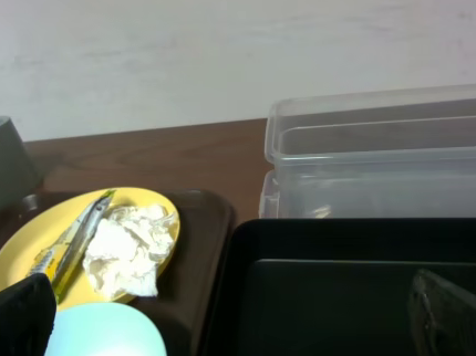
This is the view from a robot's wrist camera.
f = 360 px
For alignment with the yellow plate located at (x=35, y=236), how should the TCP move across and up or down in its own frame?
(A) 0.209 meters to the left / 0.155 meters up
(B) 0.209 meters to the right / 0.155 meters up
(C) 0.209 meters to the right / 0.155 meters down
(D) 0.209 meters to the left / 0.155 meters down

(D) 0.209 meters to the left / 0.155 meters down

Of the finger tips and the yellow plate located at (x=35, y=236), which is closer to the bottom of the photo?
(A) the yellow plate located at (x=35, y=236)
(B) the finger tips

(B) the finger tips

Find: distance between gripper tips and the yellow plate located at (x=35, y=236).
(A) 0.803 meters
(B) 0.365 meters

(B) 0.365 meters

